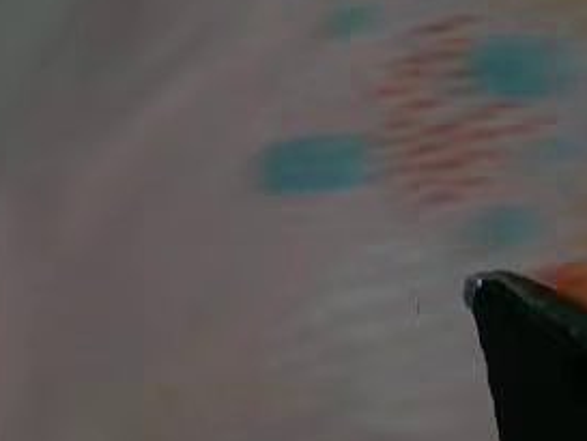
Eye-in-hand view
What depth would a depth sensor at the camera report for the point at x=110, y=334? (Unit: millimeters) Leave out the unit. 298
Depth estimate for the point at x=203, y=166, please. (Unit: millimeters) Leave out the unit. 312
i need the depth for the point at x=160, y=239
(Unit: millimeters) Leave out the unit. 306
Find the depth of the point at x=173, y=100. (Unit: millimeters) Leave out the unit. 328
